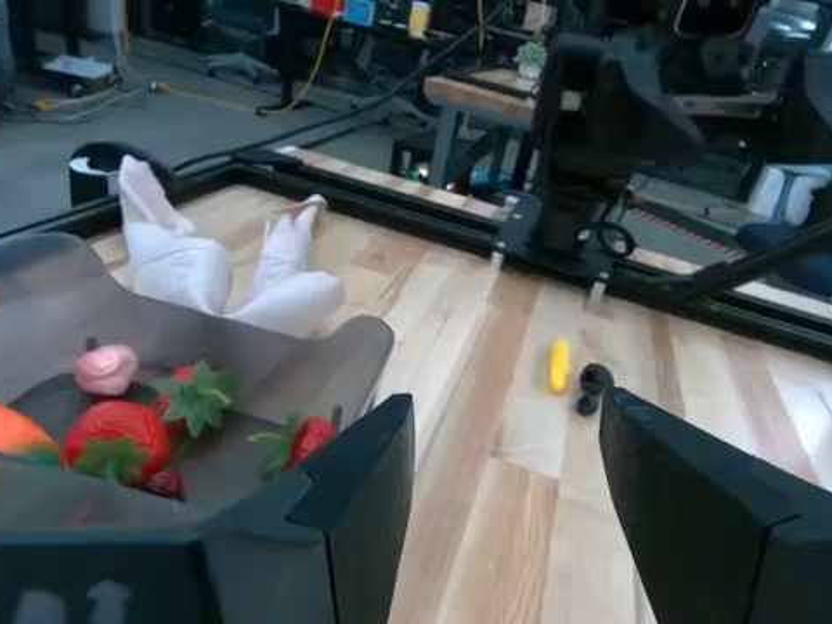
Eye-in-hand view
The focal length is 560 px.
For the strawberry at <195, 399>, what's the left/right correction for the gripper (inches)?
It's 5.6in left.
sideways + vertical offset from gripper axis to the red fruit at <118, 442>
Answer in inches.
Move the gripper 6.1in left and 3.0in down.
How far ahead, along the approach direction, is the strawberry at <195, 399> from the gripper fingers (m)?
Close to 0.156m.
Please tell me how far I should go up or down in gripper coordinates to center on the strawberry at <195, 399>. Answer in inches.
It's 3.2in down in the gripper's frame.
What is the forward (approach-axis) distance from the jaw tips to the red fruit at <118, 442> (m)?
0.109m or so.
